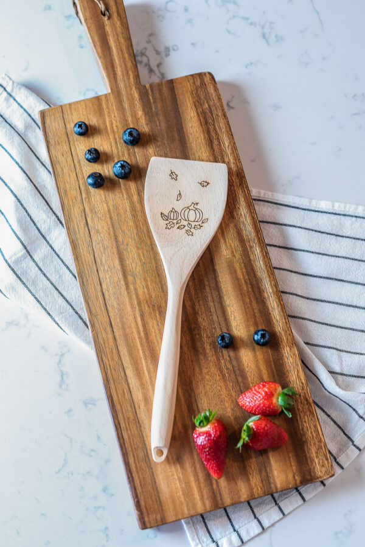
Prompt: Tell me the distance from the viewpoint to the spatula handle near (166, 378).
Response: 72.9 centimetres

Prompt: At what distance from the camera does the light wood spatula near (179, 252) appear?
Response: 76.9 centimetres

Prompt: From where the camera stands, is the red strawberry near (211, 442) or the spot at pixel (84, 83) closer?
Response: the red strawberry near (211, 442)

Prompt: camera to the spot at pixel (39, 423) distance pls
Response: 79.5 centimetres

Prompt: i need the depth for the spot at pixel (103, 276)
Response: 77.3 centimetres

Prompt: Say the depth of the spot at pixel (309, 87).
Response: 88.7 centimetres

